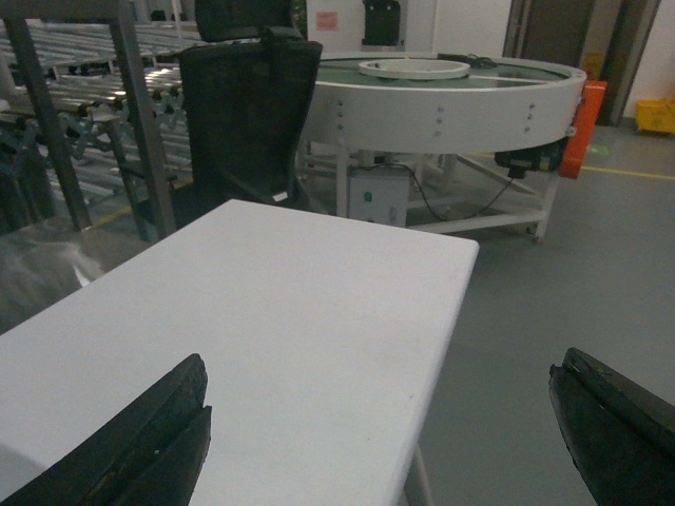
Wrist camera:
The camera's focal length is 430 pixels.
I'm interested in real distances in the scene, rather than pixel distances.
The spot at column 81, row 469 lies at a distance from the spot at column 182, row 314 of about 0.51 metres.
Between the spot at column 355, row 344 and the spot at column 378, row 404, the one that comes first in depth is the spot at column 378, row 404.
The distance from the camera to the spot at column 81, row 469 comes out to 0.07 metres.
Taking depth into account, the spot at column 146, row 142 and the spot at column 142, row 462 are 1.12 metres apart.
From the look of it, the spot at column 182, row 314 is 0.54 metres from the camera.
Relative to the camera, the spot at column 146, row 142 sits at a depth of 1.04 metres.
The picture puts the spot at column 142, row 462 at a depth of 0.07 metres.
